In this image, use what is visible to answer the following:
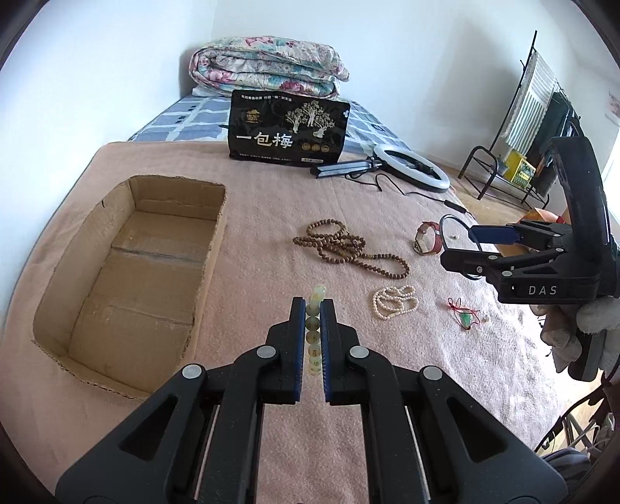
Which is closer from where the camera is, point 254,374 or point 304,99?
point 254,374

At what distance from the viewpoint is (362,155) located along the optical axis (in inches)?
24.18

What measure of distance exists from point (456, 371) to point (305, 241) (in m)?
0.27

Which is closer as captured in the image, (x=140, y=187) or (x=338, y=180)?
(x=140, y=187)

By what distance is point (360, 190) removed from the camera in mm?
477

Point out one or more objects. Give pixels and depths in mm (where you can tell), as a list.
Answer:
- pink blanket (271, 216): 357 mm
- pale jade bead bracelet (315, 325)
- white pearl strand (395, 302)

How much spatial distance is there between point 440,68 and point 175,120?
5.975 feet

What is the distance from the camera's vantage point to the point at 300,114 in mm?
415

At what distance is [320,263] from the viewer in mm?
312

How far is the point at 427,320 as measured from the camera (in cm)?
28.0

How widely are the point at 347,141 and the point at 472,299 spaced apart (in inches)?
23.42

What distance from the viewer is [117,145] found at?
395 mm

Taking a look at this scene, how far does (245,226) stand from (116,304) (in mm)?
206

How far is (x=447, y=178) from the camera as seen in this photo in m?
0.63

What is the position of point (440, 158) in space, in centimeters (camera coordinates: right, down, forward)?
(118.3, -78.6, 186.4)

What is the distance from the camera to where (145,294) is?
0.22m

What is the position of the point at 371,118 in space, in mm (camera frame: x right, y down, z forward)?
(320, -657, 1106)
